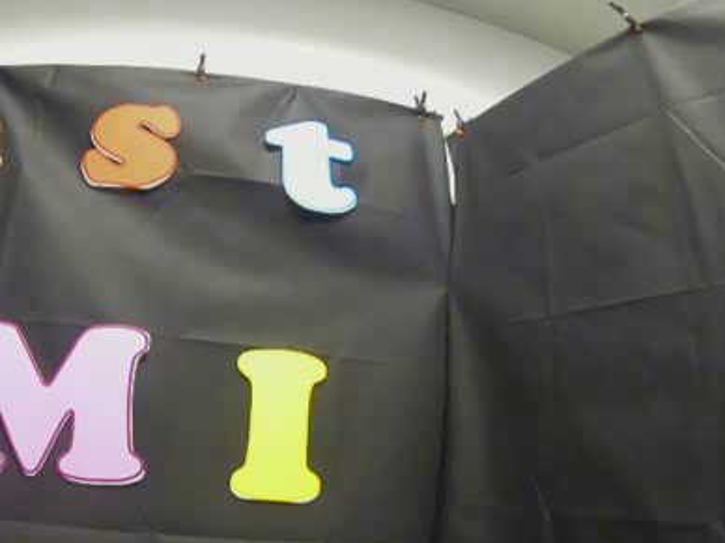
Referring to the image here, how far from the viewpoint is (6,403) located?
0.869 m

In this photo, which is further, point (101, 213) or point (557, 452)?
point (101, 213)

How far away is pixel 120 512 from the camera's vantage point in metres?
0.874

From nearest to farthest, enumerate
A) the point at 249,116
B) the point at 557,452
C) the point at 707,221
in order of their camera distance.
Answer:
the point at 707,221 → the point at 557,452 → the point at 249,116

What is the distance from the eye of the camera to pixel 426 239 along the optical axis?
134.8cm

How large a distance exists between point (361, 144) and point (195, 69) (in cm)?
42.9

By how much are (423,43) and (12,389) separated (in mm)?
1543

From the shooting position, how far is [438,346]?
4.094 feet

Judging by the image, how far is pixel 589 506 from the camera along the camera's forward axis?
2.784ft

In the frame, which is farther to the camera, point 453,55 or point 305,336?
point 453,55

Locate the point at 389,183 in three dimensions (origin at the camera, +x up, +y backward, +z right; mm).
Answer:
(233, -1372, 68)

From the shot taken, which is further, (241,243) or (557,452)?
(241,243)

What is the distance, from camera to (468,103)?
5.372ft

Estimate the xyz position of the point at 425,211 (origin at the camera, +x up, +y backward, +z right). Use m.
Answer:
(0.162, -1.377, 0.145)

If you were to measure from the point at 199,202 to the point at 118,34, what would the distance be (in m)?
0.625

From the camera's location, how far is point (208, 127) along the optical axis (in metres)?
1.243

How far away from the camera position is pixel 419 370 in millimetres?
1207

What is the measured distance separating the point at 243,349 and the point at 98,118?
2.119 feet

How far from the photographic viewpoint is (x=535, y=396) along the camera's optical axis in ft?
3.346

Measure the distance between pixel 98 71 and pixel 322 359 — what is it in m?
0.881

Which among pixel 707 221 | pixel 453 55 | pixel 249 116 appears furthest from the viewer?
pixel 453 55

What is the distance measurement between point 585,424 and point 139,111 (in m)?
1.099

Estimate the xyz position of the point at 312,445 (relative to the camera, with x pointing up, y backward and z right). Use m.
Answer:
(-0.363, -1.058, -0.087)
